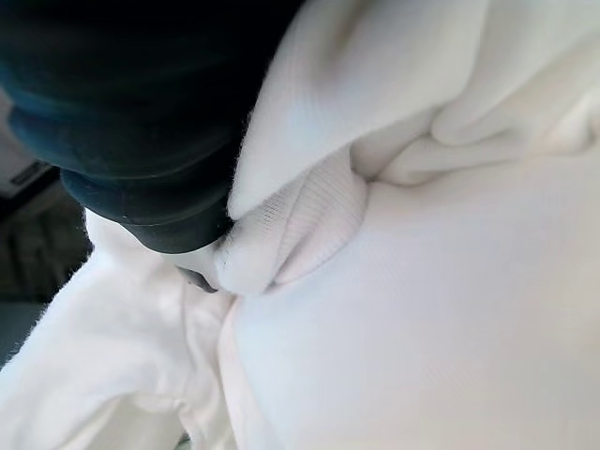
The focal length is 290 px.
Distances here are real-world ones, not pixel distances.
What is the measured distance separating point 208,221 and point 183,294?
2.34 inches

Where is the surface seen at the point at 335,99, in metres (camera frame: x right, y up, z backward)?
(0.010, 0.029, -0.063)

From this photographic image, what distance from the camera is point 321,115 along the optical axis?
0.063 meters

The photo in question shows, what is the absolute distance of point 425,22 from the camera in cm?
6.4

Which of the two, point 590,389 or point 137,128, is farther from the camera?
point 590,389

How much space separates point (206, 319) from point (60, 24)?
96 mm

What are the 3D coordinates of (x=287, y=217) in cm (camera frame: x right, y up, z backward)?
(0.0, 0.5, -6.7)

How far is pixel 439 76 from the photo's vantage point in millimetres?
73

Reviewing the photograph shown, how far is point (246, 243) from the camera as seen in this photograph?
6.9 cm

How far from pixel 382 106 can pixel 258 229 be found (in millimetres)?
38

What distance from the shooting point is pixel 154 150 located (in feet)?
0.199

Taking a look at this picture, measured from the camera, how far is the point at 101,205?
2.72 inches

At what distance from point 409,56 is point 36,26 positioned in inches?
2.67

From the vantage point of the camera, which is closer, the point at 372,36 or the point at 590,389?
the point at 372,36

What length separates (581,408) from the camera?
92 mm

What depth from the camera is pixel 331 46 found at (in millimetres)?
58

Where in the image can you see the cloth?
(449,282)
